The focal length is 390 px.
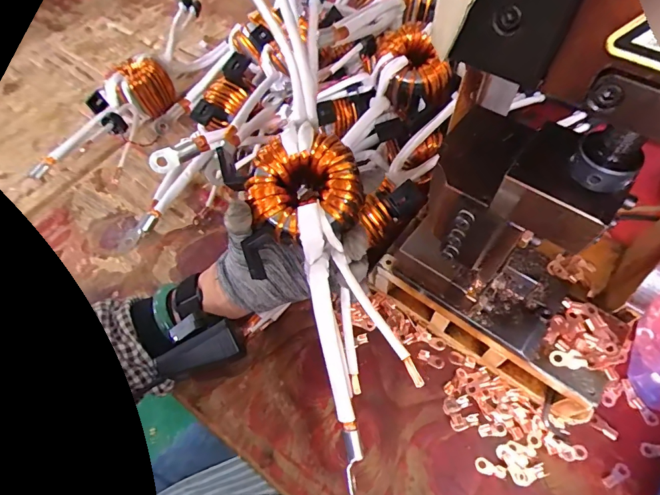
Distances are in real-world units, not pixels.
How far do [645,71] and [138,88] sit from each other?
1.954 ft

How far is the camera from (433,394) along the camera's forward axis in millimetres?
369

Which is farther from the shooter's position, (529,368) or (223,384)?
(223,384)

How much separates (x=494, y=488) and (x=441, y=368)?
0.103 metres

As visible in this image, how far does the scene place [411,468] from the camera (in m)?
0.338

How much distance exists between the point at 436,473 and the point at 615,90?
0.312 metres

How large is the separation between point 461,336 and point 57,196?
533mm

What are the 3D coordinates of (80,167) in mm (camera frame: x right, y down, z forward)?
(-357, -114, 560)

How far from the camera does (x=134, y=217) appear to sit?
506 millimetres

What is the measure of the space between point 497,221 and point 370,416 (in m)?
0.223

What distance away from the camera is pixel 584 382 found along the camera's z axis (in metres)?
0.309

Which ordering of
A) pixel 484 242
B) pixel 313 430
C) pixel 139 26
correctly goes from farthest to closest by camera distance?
pixel 139 26 → pixel 313 430 → pixel 484 242

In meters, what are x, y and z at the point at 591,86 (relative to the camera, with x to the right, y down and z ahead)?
(0.107, -0.066, 0.161)

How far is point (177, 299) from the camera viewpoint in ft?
1.187

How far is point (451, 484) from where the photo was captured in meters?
0.330

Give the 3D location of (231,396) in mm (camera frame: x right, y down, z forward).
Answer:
(-95, 143, 378)

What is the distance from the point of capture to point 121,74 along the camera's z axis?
1.778 feet

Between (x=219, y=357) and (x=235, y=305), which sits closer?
(x=219, y=357)

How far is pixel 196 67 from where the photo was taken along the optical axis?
636 mm

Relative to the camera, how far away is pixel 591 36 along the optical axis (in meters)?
0.148

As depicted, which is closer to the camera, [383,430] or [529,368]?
[529,368]

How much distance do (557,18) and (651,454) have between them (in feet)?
1.222

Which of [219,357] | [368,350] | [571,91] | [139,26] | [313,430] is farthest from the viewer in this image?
[139,26]
